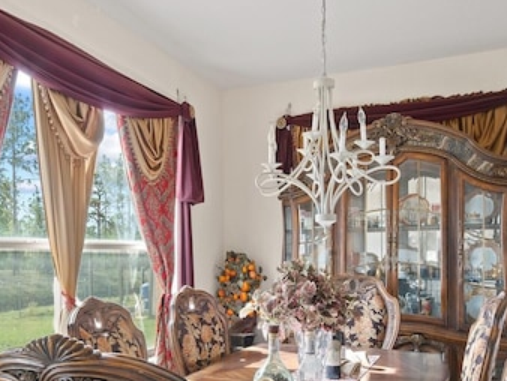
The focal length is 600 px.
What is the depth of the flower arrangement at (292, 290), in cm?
205.5
